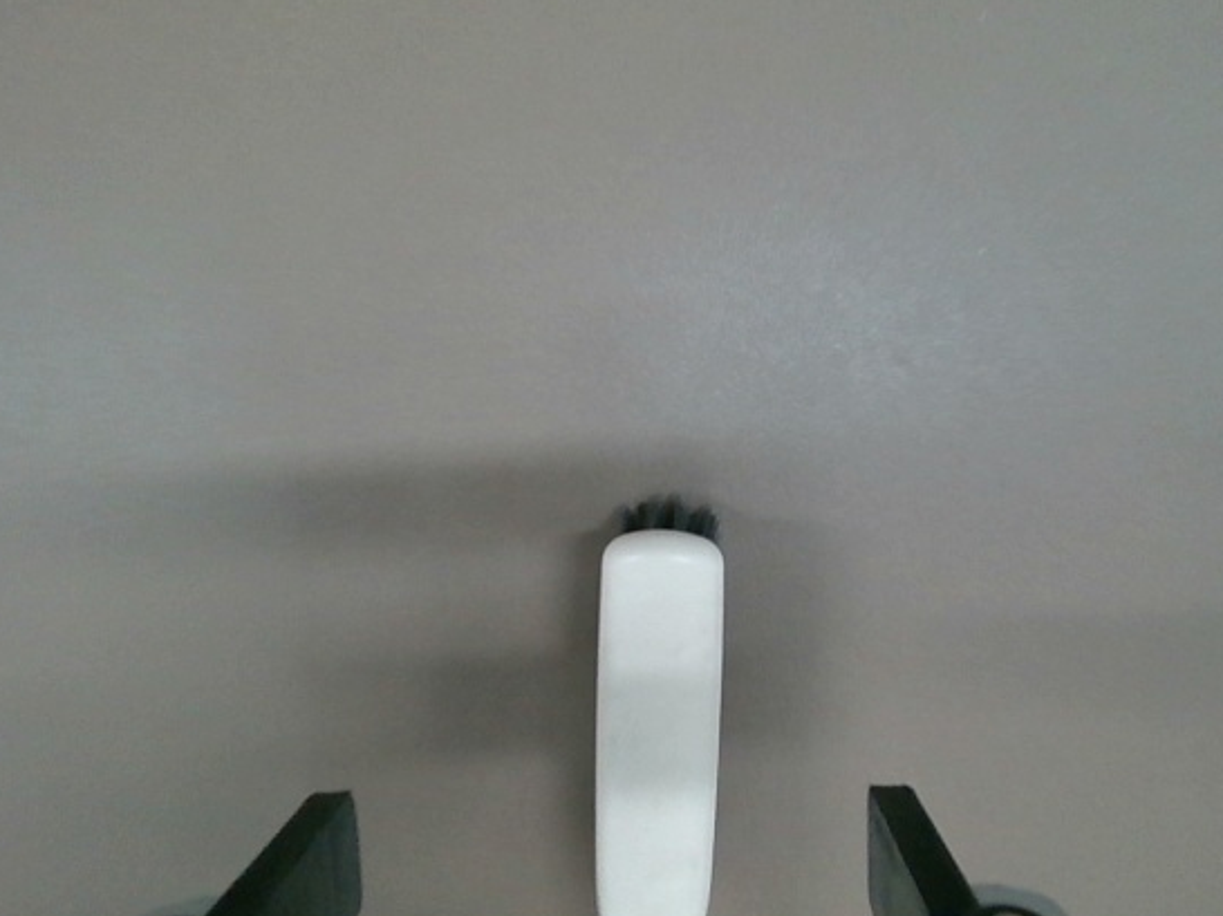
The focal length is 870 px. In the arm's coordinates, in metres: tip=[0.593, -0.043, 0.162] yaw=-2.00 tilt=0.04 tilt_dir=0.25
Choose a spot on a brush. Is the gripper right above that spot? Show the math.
Brush: pixel (661, 572)
Spot straight below the gripper: (640, 650)
Error right in the image ≈ 0.008 m
Error up in the image ≈ 0.024 m
Image right, in the arm's axes = (cos(yaw), sin(yaw)) = (cos(-2.00), sin(-2.00)) = (-0.416, -0.909)
Image up, in the arm's axes = (-sin(yaw), cos(yaw)) = (0.909, -0.416)
Move = error right × image right + error up × image up = 0.008 × (-0.416, -0.909) + 0.024 × (0.909, -0.416) = (0.018, -0.017) m
Goal = tip + move = (0.593, -0.043) + (0.018, -0.017) = (0.611, -0.060) m
Distance to move = √(0.018² + (-0.017)²) = 0.025 m
Lined up (within 0.02 m)? 0.025 ≥ 0.02, so no
